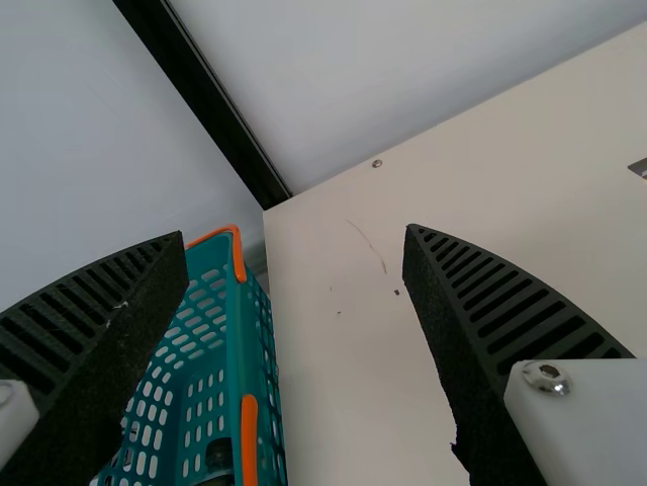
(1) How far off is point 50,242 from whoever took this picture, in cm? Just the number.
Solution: 58.1
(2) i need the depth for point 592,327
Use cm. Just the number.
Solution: 8.1
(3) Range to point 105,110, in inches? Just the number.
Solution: 18.8
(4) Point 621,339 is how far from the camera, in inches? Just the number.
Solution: 10.6
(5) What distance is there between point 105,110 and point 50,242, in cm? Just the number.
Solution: 23.8
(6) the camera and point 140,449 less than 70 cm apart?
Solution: yes
